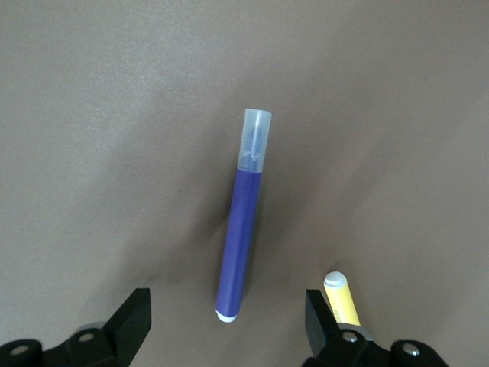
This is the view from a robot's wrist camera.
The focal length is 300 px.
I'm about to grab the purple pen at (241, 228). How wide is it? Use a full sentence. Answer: Width-wise, the purple pen at (241, 228) comes in at 1.5 centimeters.
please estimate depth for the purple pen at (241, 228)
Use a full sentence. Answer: The purple pen at (241, 228) is at a depth of 18.0 centimeters.
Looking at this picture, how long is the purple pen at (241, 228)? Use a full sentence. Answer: Lengthwise, the purple pen at (241, 228) comes in at around 13.1 centimeters.
